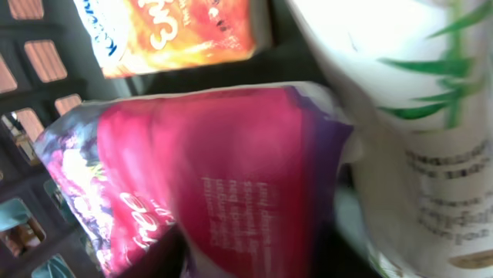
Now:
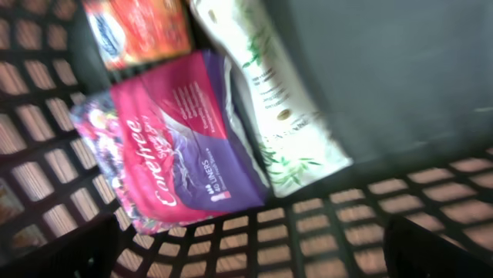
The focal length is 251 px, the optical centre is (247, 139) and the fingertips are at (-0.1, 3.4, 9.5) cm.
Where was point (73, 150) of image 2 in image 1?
[48, 196]
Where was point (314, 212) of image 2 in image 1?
out of view
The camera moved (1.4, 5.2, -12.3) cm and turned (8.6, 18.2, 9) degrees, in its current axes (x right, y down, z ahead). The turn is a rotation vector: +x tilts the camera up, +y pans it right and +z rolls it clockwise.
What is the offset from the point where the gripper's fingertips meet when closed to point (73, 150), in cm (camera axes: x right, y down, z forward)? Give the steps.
Same point in image 1: (48, 196)
Lens distortion: small
With the camera's turn undone = (48, 196) rotated by (-8.6, -18.2, -9) degrees = (-136, 329)
Parallax in x = -136 - 73 = -209 px
Pixels from centre = -136 - 247 = -383 px
Depth = (focal length * move right - pixels from centre * move ahead) / parallax = (251 * 1.4 - (-383) * (-12.3)) / (-209) = (351.4 - 4710.9) / (-209) = -4359.5 / (-209) = 20.9 cm
Right of the camera: about -14.7 cm
Down from the camera: about 1.0 cm
Offset = (right, down, depth) - fingertips = (-14.7, 1.0, 20.9) - (-0.1, 3.4, 9.5) = (-14.6, -2.4, 11.4) cm
Would the fingertips close on that exact spot? no
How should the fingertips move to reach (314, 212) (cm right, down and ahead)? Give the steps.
Same point in image 1: out of view, so can't triangulate
Estimated depth: about 23.0 cm
Right of the camera = (x - centre x) * depth / focal length = (314 - 247) * 23.0 / 251 = 6.1 cm
Down from the camera = (y - centre y) * depth / focal length = (212 - 139) * 23.0 / 251 = 6.7 cm
Offset = (right, down, depth) - fingertips = (6.1, 6.7, 23.0) - (-0.1, 3.4, 9.5) = (6.2, 3.3, 13.5) cm
Would the fingertips close on that exact spot? no
